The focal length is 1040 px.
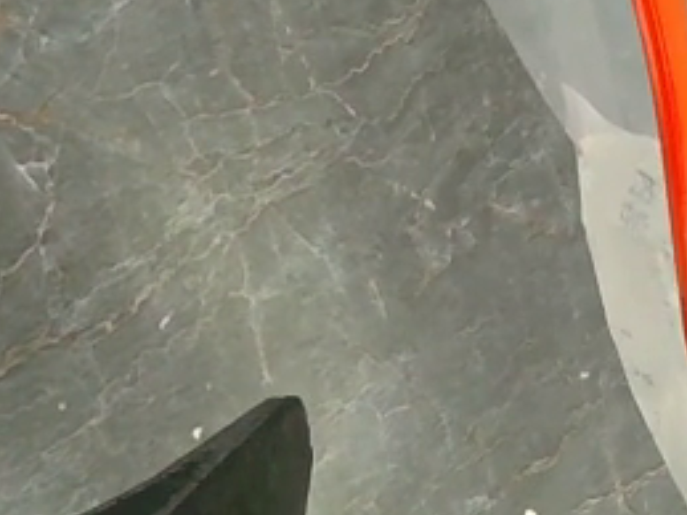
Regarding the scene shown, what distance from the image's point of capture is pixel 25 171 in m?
0.218

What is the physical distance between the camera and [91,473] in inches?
8.94

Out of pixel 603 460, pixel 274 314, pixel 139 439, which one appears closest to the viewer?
pixel 139 439

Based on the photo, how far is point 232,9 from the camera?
9.92 inches

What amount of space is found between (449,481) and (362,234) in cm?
8.1

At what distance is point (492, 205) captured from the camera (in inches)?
12.58

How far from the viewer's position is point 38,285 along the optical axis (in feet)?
0.721

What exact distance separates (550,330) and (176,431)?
145 mm

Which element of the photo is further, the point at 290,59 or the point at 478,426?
the point at 478,426

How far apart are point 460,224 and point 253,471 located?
0.195 meters

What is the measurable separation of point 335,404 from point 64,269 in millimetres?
82

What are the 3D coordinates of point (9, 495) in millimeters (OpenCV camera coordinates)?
(-64, 46, 215)

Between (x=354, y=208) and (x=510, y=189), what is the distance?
0.226 feet

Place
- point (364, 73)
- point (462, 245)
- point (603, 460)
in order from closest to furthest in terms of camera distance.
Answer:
point (364, 73) → point (462, 245) → point (603, 460)

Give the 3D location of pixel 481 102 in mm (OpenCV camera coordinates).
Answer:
(42, -47, 315)

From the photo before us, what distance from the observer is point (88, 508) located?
227mm

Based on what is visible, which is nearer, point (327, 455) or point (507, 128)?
point (327, 455)

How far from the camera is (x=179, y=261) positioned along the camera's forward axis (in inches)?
9.52

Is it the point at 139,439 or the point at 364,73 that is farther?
the point at 364,73

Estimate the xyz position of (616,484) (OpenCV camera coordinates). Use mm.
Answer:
(100, 84, 369)

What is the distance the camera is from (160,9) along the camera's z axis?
239 mm

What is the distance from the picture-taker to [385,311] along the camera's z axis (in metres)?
0.287
